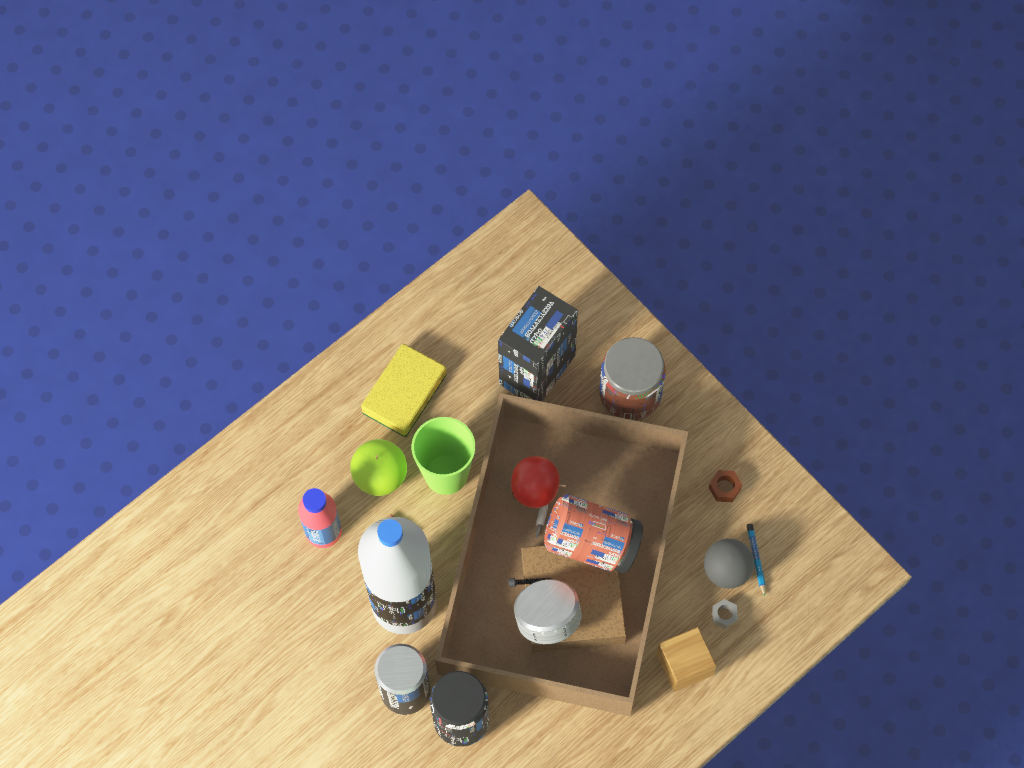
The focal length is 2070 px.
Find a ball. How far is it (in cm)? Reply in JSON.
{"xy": [729, 563], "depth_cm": 273.0}
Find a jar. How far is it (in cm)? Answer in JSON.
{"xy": [593, 534], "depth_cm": 267.8}
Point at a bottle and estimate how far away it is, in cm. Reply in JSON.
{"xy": [319, 518], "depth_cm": 271.3}
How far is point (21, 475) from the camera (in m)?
3.648
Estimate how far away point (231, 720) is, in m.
2.723
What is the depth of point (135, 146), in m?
3.891
